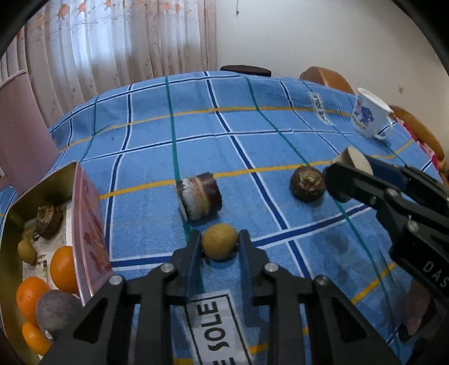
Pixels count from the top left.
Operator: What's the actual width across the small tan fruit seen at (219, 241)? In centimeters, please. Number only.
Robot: 2.3
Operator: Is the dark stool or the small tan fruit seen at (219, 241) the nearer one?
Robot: small tan fruit
